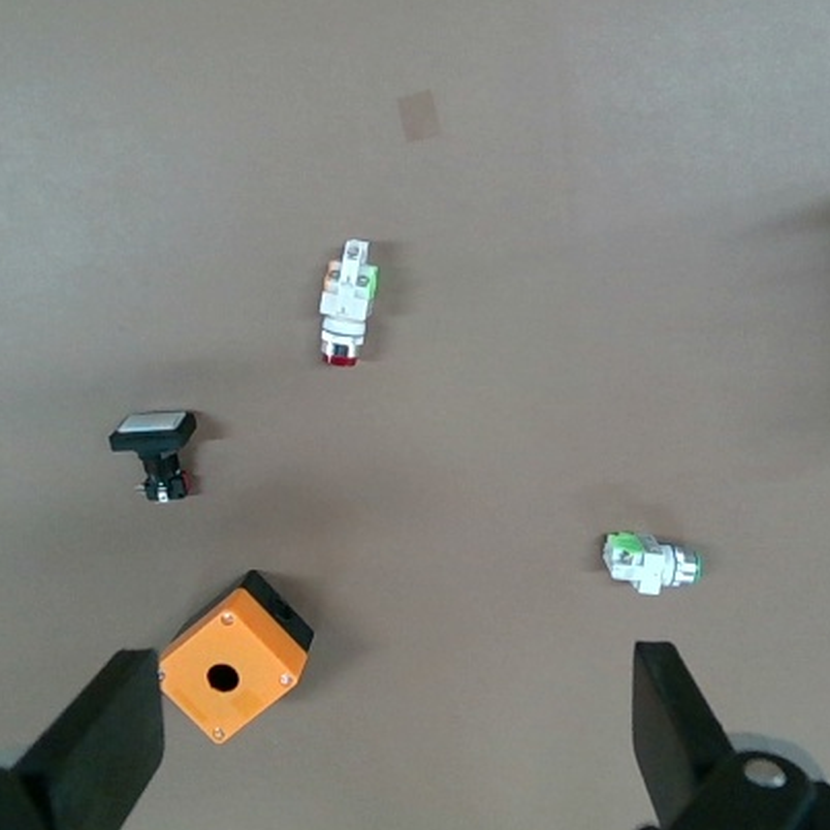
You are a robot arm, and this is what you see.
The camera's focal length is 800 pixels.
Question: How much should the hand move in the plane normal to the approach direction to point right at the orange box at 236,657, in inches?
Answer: left 5.2, down 6.5

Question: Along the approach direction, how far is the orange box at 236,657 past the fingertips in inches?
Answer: 13.8

